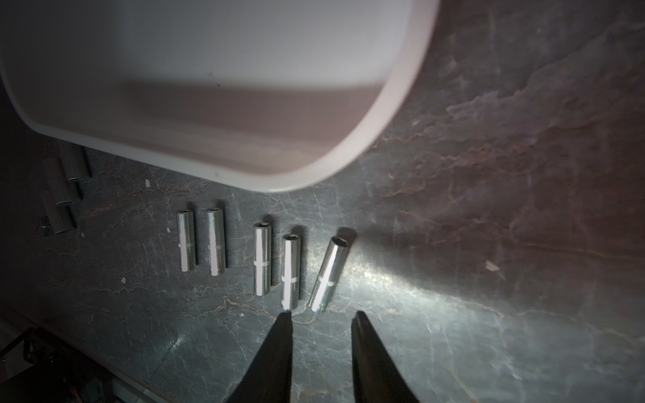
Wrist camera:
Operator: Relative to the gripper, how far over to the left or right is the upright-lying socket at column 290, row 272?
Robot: Probably 1.9 cm to the left.
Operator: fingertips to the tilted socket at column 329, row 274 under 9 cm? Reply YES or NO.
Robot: YES
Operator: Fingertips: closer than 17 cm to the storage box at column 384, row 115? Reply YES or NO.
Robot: YES
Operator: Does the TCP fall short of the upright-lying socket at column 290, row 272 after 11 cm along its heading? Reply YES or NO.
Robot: NO
